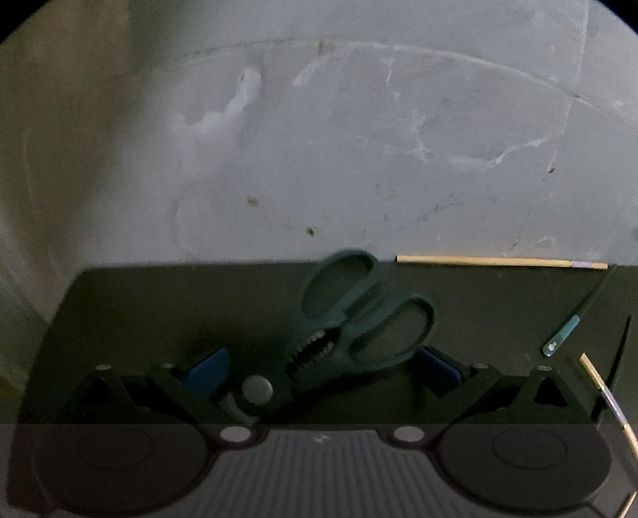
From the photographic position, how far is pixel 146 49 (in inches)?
3.80

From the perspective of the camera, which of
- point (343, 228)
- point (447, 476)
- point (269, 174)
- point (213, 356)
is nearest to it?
point (447, 476)

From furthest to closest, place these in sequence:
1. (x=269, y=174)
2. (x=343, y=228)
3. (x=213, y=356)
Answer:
(x=343, y=228)
(x=269, y=174)
(x=213, y=356)

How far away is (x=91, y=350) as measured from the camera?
15.0 centimetres

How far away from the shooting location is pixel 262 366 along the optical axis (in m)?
0.15

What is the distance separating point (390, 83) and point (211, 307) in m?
0.16

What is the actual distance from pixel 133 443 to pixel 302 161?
145mm

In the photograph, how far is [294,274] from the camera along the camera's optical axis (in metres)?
0.19

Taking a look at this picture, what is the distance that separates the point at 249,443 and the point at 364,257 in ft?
0.52

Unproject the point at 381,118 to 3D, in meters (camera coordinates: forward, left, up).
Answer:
(0.132, -0.029, 0.074)

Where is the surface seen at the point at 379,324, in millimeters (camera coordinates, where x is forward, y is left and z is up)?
(168, -33, -33)

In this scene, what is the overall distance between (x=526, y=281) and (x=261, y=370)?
0.650 feet

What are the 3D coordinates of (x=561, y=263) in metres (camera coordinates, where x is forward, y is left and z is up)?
(0.196, -0.209, 0.003)

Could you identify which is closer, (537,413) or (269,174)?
(537,413)

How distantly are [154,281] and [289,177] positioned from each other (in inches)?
4.90

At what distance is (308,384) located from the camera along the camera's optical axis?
0.14 meters

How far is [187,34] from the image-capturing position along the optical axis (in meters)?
0.10

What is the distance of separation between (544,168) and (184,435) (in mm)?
217

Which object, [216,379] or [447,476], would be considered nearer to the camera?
[447,476]

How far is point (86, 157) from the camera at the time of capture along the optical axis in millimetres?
137

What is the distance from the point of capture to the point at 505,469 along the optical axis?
0.04 meters

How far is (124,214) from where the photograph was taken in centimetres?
17.2

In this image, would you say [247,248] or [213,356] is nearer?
[213,356]
